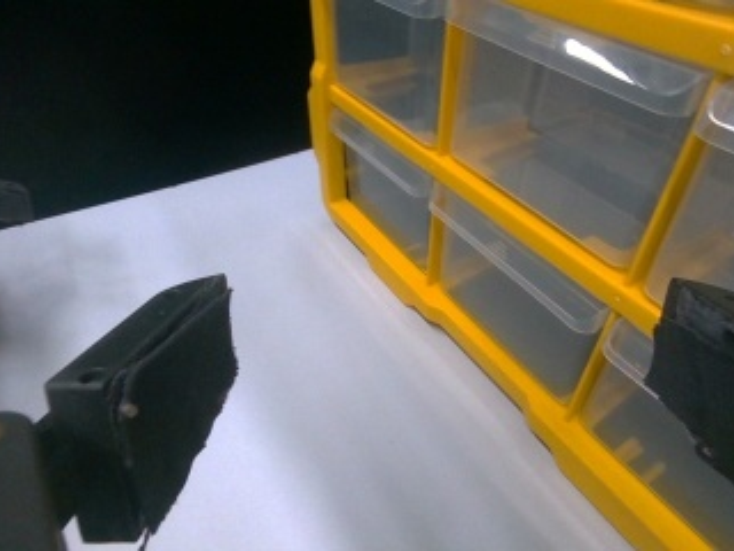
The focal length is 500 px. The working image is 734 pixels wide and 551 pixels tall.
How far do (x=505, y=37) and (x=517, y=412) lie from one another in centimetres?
20.0

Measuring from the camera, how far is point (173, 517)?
0.817 ft

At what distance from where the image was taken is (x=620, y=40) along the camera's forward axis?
0.154 metres

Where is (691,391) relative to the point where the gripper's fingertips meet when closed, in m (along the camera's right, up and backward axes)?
(0.042, -0.014, 0.028)

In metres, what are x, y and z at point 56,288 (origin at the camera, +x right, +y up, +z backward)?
(-0.228, -0.009, -0.376)

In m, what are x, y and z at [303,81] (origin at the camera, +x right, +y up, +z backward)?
(-0.065, 0.202, -0.522)

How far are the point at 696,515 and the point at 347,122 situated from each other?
0.292m

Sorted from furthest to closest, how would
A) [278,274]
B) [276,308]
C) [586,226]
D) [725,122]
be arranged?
1. [278,274]
2. [276,308]
3. [586,226]
4. [725,122]

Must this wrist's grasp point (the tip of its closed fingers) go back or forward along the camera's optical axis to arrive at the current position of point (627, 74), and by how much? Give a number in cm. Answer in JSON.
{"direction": "forward", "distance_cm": 4.1}

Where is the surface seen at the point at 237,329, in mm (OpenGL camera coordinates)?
(-87, -36, -341)

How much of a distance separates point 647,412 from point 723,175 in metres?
0.108

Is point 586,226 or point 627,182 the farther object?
point 586,226

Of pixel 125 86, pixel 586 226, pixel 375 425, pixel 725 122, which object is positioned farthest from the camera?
pixel 125 86

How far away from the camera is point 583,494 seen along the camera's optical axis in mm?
248

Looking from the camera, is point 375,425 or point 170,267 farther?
point 170,267

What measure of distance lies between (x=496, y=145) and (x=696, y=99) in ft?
0.328

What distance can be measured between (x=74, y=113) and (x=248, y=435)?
33.8cm

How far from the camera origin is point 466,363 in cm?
31.4

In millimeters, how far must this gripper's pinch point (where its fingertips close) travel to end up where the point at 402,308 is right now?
241

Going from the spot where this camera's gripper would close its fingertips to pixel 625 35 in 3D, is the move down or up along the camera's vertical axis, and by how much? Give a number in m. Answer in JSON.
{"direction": "up", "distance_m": 0.082}

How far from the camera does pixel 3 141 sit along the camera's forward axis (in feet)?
1.408

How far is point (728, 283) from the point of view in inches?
6.19

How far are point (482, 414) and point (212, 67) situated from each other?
0.397 metres

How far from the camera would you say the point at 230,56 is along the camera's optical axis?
479 mm

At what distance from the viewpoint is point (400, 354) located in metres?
0.322

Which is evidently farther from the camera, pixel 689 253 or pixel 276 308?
pixel 276 308

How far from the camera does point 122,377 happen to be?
0.214 ft
